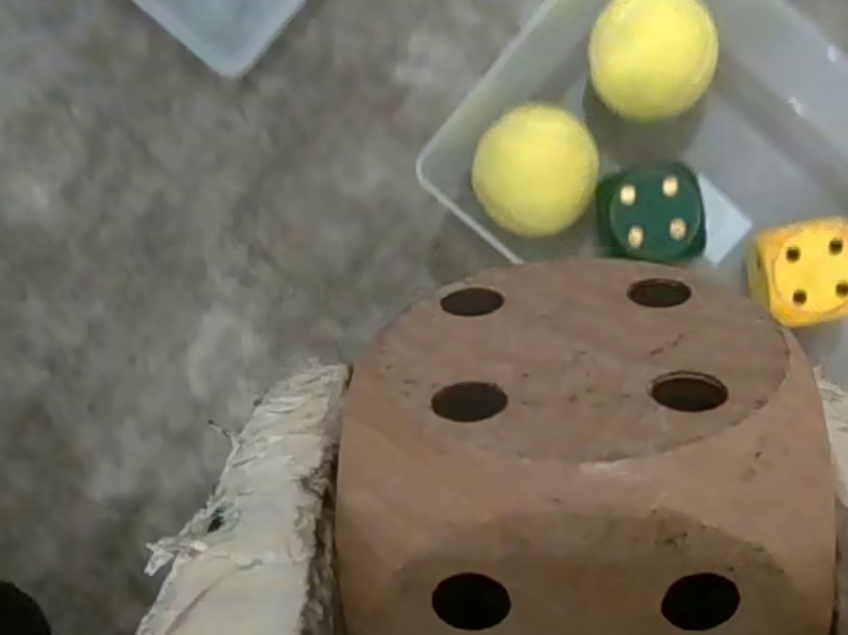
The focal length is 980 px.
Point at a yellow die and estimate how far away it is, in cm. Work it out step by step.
Position in the image: (807, 255)
Edge pixels: (798, 222), (816, 324)
Size in pixels = sqrt((816 - 798)^2 + (324 - 222)^2) = 104 px
Actual size ≈ 5.1 cm
Depth = focal length * actual size / size in pixels = 980 * 5.1 / 104 = 48.1 cm
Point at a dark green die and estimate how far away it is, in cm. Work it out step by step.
Position in the image: (645, 194)
Edge pixels: (595, 212), (703, 212)
Size in pixels = 703 - 595 = 108 px
Actual size ≈ 5.3 cm
Depth = focal length * actual size / size in pixels = 980 * 5.3 / 108 = 48.1 cm
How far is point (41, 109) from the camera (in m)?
0.553
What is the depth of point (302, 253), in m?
0.552
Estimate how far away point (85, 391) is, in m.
0.567
